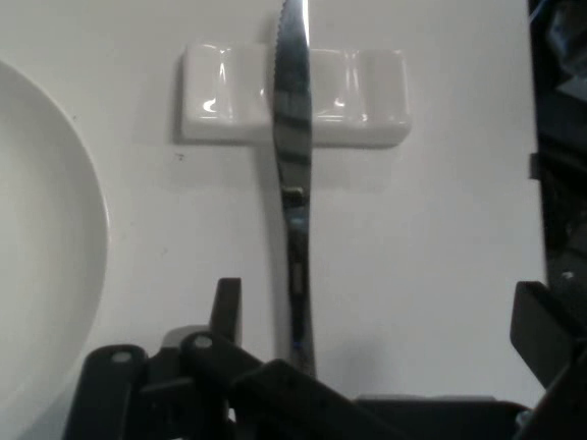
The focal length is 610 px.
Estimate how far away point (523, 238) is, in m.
0.280
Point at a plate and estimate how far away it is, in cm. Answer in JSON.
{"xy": [21, 216], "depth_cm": 25.5}
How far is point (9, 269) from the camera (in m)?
0.251
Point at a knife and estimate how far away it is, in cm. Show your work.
Pixel: (291, 96)
Edge pixels: (279, 171), (310, 170)
Apparent size = sqrt((310 - 279)^2 + (171 - 170)^2) = 31 px
True size ≈ 1.4 cm
Depth = focal length * true size / apparent size = 610 * 1.4 / 31 = 27.5 cm
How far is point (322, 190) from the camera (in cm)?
27.5
